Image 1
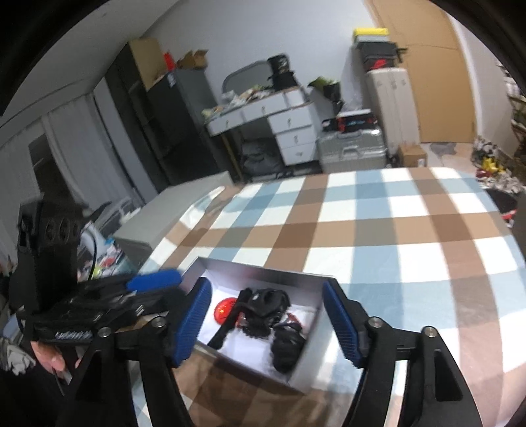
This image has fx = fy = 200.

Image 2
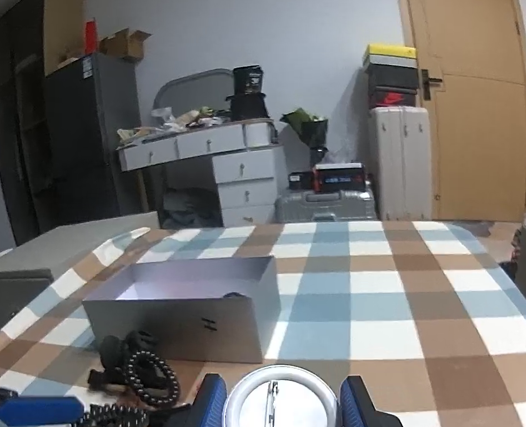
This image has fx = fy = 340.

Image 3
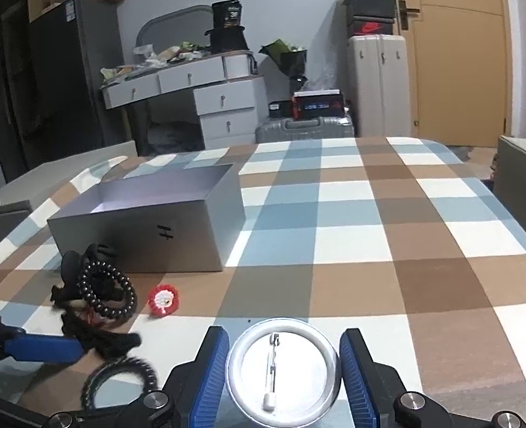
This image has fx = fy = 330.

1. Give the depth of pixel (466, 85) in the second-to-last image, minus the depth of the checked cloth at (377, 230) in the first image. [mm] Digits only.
1597
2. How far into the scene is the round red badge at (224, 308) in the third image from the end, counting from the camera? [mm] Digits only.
239
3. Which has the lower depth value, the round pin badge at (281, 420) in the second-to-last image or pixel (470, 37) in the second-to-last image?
round pin badge at (281, 420) in the second-to-last image
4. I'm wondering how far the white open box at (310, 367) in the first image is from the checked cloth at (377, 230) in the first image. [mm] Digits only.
218
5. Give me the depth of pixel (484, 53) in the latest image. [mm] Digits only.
1697
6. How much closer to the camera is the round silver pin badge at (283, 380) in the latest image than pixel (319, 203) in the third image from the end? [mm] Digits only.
278
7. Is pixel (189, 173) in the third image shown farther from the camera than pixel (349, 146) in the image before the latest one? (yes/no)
No
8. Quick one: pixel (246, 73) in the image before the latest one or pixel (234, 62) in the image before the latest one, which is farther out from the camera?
pixel (234, 62) in the image before the latest one
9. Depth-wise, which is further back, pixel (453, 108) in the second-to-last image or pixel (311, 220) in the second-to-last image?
pixel (453, 108) in the second-to-last image
